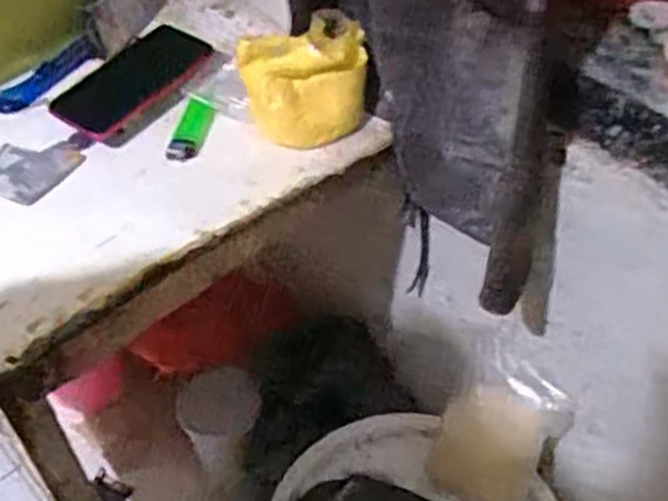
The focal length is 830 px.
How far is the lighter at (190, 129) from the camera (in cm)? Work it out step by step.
Edges: (205, 99), (178, 161)
Physical span ≈ 6.0 cm
Span in the image = √((205 - 178)² + (161 - 99)²) = 68 px
Distance from the camera = focal length · physical span / span in the image = 830 · 6.0 / 68 = 73.2 cm
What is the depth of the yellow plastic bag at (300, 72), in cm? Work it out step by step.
Edges: (315, 14), (314, 149)
Physical span ≈ 11.4 cm
Span in the image = √((315 - 314)² + (149 - 14)²) = 135 px
Distance from the camera = focal length · physical span / span in the image = 830 · 11.4 / 135 = 70.1 cm
